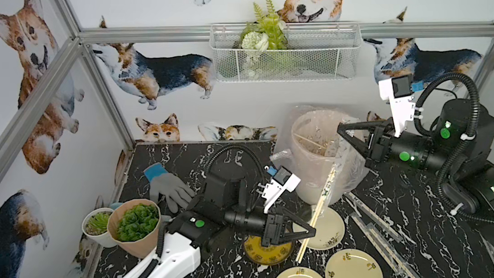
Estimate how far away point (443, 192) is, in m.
0.479
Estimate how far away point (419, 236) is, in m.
0.992
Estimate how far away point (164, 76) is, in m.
1.072
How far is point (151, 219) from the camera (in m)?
0.893
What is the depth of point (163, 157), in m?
1.204
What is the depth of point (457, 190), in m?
0.465
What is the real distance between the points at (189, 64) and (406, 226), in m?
0.827
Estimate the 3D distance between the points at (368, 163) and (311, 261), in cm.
48.3
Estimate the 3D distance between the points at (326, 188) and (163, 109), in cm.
75.8
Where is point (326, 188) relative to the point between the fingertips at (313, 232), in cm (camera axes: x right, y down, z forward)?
2.3, -8.6, -0.9
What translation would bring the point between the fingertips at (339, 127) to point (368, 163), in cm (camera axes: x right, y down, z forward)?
3.6, 6.6, -5.7
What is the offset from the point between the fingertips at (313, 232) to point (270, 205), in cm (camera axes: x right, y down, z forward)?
-8.4, -5.4, -3.0
